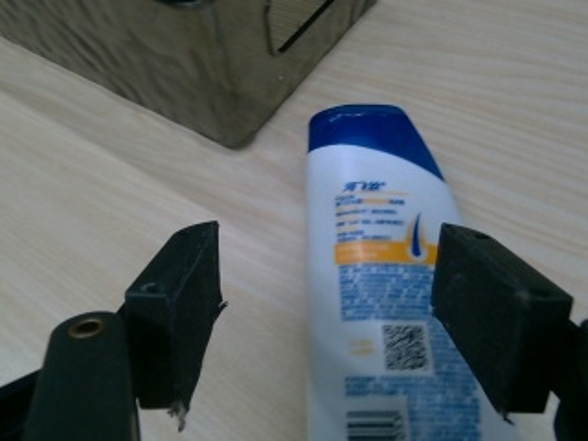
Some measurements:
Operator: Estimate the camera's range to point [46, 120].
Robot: Approximately 22.0 cm.
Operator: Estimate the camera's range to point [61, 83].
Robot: Approximately 23.5 cm.
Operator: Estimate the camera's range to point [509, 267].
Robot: Approximately 7.5 cm.
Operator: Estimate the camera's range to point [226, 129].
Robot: Approximately 18.5 cm.
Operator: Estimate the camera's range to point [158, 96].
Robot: Approximately 19.5 cm.
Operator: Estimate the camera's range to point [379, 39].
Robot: Approximately 23.2 cm.
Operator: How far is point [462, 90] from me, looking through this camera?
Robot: It's roughly 20.7 cm from the lens.
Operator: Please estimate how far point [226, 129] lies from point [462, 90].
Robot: Around 12.2 cm.
